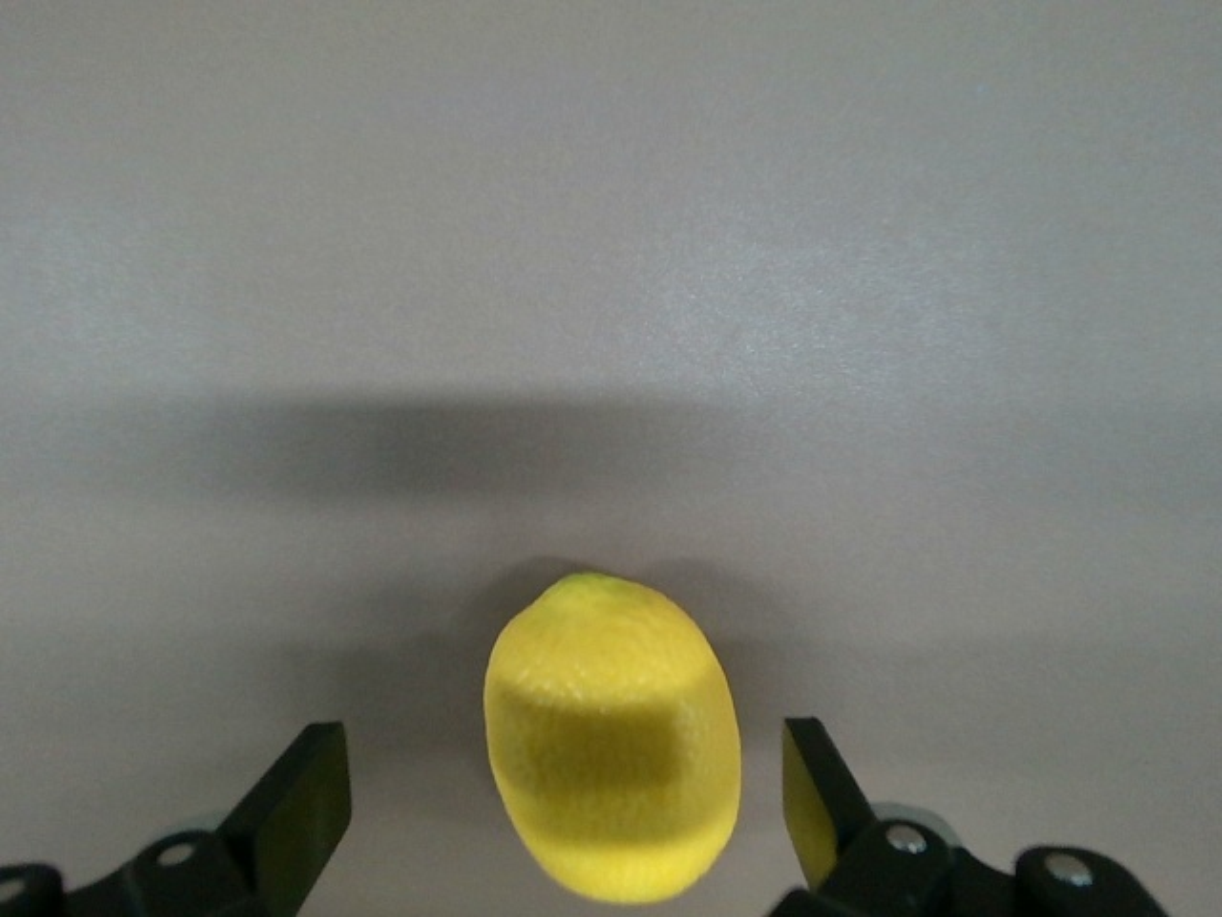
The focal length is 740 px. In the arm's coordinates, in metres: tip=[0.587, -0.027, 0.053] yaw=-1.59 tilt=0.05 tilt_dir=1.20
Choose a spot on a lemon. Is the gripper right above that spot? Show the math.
Lemon: pixel (608, 707)
Spot straight below the gripper: (569, 722)
Gap right in the image ≈ 0.009 m
Gap up in the image ≈ 0.003 m
Image right, in the arm's axes = (cos(yaw), sin(yaw)) = (cos(-1.59), sin(-1.59)) = (-0.019, -1.000)
Image up, in the arm's axes = (-sin(yaw), cos(yaw)) = (1.000, -0.019)
Move = gap right · image right + gap up · image up = 0.009 · (-0.019, -1.000) + 0.003 · (1.000, -0.019) = (0.003, -0.009) m
New position = tip + move = (0.587, -0.027) + (0.003, -0.009) = (0.590, -0.036) m
Length of the move = √(0.003² + (-0.009)²) = 0.009 m
Lined up (within 0.02 m)? 0.009 < 0.02, so yes
